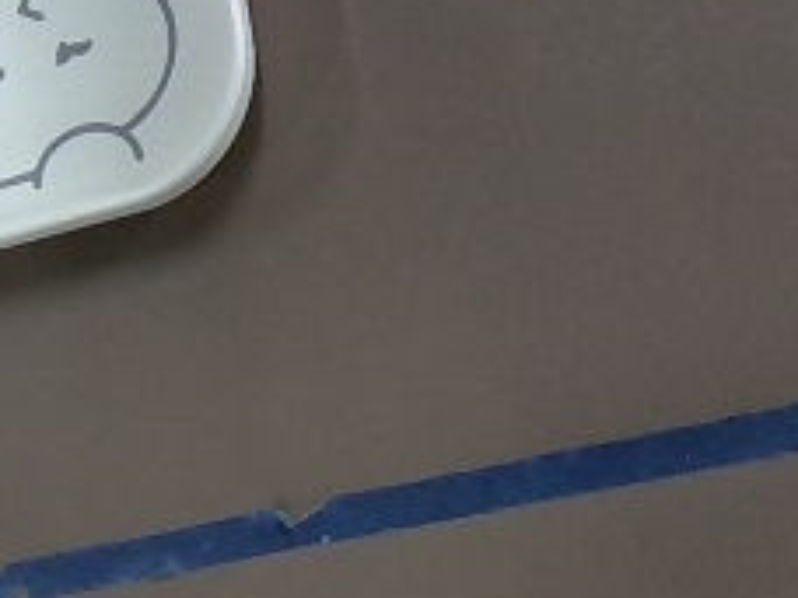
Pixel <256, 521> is 0.0 cm above the table.
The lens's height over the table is 33.4 cm.
